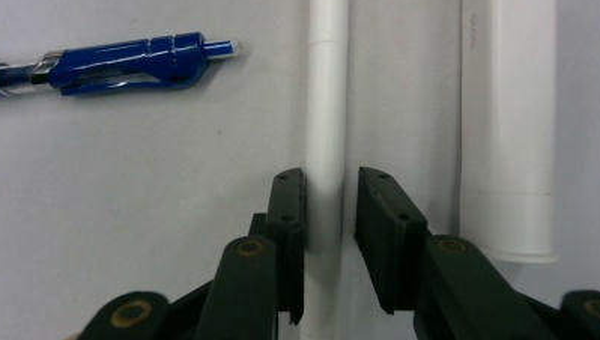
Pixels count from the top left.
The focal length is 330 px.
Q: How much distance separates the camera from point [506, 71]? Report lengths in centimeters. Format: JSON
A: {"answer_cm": 9.3}
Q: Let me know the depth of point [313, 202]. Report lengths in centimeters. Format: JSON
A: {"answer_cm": 9.3}
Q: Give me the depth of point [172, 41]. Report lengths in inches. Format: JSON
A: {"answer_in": 4.2}
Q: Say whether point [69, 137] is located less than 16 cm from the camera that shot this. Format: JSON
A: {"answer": true}
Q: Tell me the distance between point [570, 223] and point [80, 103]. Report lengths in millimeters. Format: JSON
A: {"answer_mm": 181}
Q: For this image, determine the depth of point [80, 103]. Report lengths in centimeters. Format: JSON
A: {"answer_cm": 11.8}
